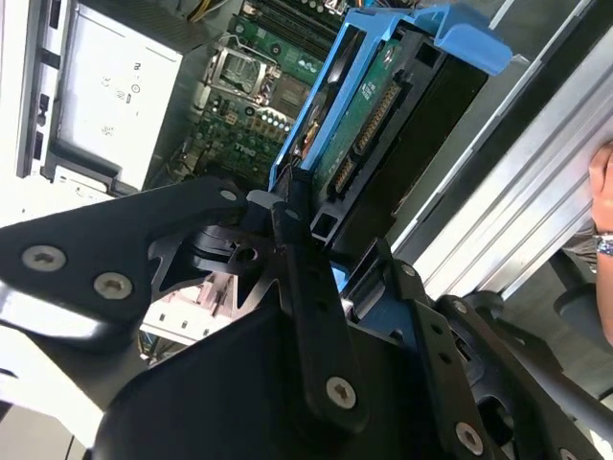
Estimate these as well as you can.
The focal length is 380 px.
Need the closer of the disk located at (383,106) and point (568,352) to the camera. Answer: The nearer one is the disk located at (383,106).
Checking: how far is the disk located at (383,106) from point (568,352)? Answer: It comes to 93.8 in.
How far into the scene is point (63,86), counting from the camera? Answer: Around 11.6 in.
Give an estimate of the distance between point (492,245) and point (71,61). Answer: approx 21.9 in
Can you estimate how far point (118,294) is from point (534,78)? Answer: Best guess: 12.4 in.
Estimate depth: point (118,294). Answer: Looks like 2.6 in.
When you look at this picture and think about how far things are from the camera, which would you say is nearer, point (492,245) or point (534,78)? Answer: Point (534,78) is nearer the lens.
